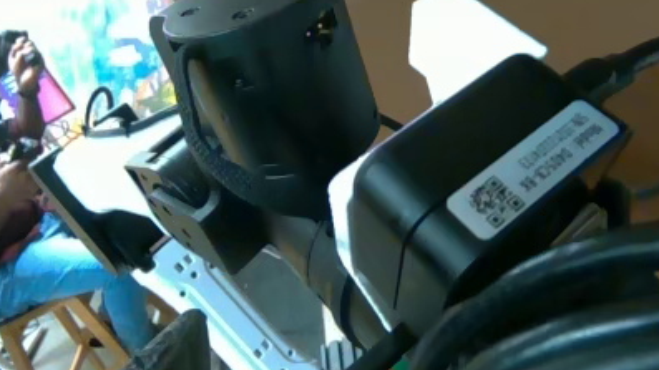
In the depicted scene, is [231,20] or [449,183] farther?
[231,20]

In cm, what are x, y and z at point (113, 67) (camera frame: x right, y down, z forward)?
(-100.7, -55.2, 247.5)

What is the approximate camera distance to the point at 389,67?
924 millimetres

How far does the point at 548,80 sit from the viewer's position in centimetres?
8.8

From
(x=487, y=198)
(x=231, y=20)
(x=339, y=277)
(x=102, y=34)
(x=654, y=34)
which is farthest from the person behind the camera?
(x=102, y=34)

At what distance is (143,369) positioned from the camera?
2.84 inches

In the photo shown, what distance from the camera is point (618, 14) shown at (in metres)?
0.904

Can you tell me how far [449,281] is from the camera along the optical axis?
0.078 meters

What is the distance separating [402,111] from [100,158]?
67.3 cm

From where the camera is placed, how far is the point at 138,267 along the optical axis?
0.459m

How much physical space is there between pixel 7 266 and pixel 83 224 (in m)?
1.388

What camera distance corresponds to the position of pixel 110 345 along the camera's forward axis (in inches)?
71.31

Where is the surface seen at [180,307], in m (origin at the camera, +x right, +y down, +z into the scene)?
(-0.130, 0.106, 0.478)

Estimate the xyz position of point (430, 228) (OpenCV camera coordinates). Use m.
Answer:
(0.015, 0.006, 0.079)

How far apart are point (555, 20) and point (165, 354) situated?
97.3 centimetres

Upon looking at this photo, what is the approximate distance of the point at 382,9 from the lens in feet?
2.871

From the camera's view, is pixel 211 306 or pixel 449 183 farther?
pixel 211 306

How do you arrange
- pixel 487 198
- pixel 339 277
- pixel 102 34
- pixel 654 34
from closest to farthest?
1. pixel 487 198
2. pixel 339 277
3. pixel 654 34
4. pixel 102 34

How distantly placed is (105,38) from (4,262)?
1209 millimetres

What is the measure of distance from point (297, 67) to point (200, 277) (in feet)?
1.191

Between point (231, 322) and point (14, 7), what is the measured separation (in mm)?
2417

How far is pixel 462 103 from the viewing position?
0.086 m

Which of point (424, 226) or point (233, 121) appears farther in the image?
point (233, 121)
